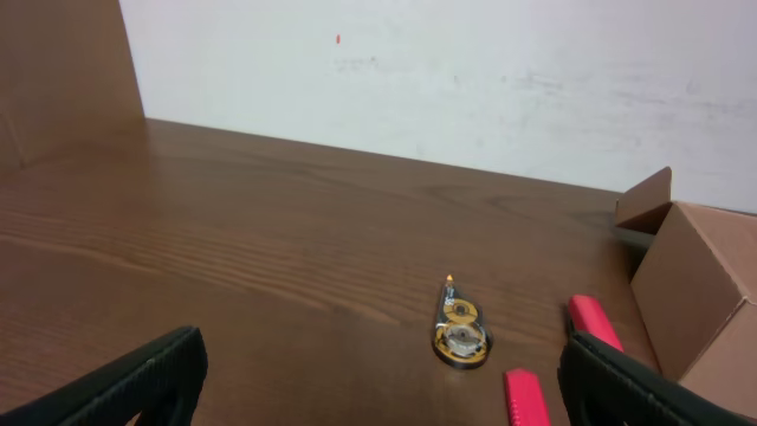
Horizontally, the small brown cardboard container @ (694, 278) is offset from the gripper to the right.
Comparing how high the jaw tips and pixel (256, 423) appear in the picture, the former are higher.
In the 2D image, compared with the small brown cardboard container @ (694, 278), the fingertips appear lower.
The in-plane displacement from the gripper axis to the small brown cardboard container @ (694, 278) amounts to 9.4 inches right and 3.9 inches down.
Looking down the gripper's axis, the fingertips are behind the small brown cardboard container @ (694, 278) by 6.6 inches.
